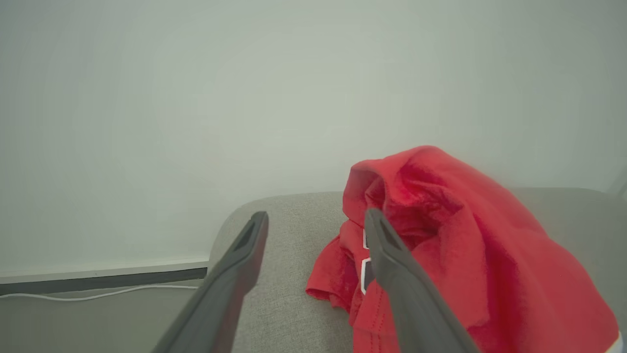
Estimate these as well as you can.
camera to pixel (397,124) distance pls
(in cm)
It's about 56.1cm away.

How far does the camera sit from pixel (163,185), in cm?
Around 51.0cm.

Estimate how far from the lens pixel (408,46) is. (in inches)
Estimated at 18.2in.

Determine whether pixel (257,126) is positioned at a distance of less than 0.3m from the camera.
no

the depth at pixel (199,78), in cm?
Its depth is about 41.8cm.

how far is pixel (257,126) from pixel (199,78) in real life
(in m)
About 0.132m, straight-line.

